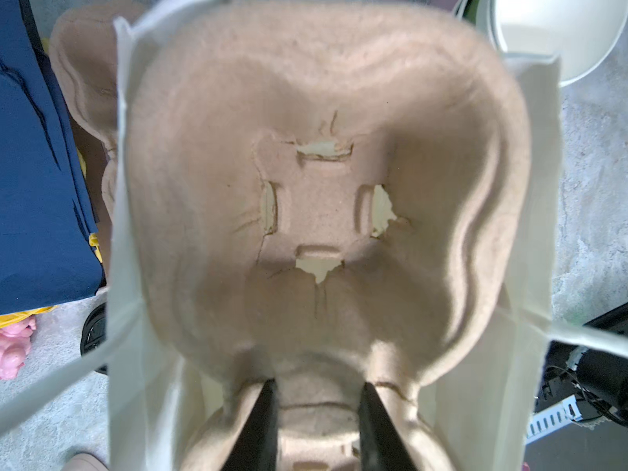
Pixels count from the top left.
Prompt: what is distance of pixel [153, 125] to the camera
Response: 6.2 centimeters.

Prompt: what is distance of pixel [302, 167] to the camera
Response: 9.0 centimeters.

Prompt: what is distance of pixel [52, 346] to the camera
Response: 32.2 centimeters.

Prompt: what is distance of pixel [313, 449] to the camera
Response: 8.7 centimeters.

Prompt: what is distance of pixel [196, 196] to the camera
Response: 7.1 centimeters.

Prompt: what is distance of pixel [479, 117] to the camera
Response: 6.7 centimeters.

